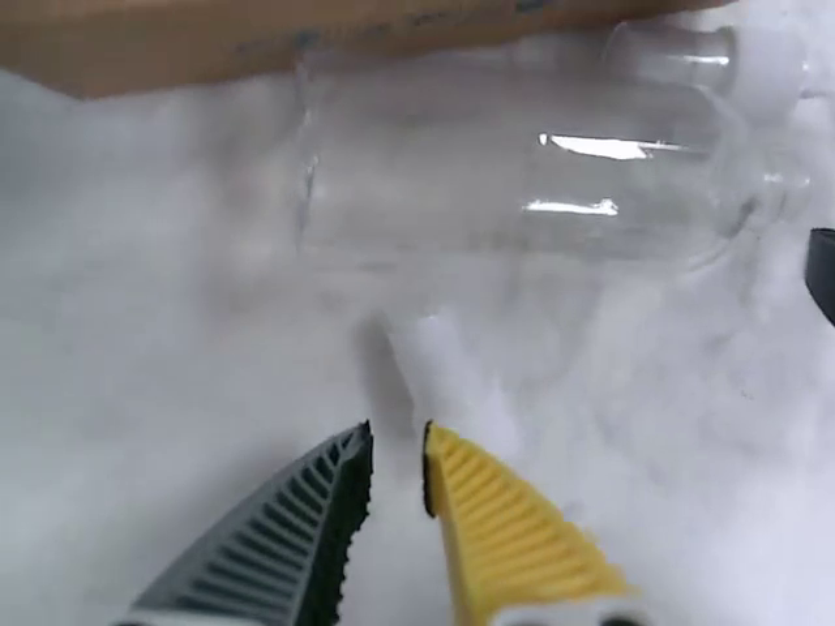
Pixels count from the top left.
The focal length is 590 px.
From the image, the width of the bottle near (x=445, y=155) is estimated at 0.05 m.
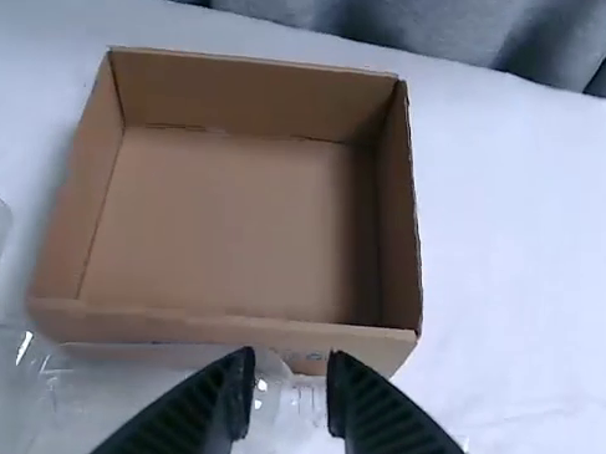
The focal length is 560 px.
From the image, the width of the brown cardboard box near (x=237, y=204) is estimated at 0.17 m.
